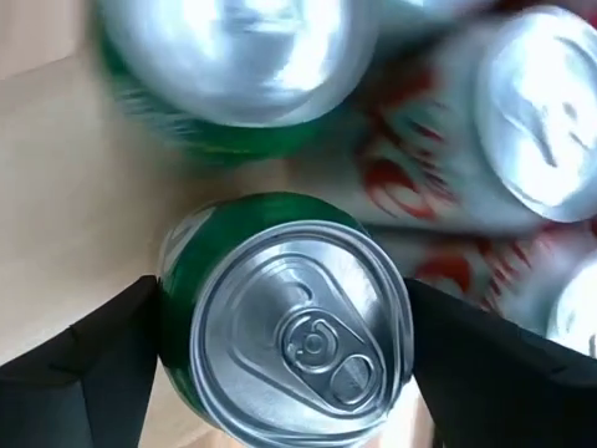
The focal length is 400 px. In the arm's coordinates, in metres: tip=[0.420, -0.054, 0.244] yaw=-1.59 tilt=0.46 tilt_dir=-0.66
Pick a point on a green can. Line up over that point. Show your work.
Green can: at (295, 330)
Spot straight below the gripper: (290, 292)
Offset right in the image ~ -0.009 m
Offset up in the image ~ -0.004 m
Image right, in the arm's axes = (cos(yaw), sin(yaw)) = (cos(-1.59), sin(-1.59)) = (-0.019, -1.000)
Image up, in the arm's axes = (-sin(yaw), cos(yaw)) = (1.000, -0.019)
Move = offset right * image right + offset up * image up = -0.009 * (-0.019, -1.000) + (-0.004) * (1.000, -0.019) = (-0.004, 0.009) m
Target = tip + move = (0.420, -0.054) + (-0.004, 0.009) = (0.416, -0.045) m
Distance to move = sqrt((-0.004)**2 + 0.009**2) = 0.010 m
Lined up to begin with (within 0.02 m)? 0.010 < 0.02, so yes
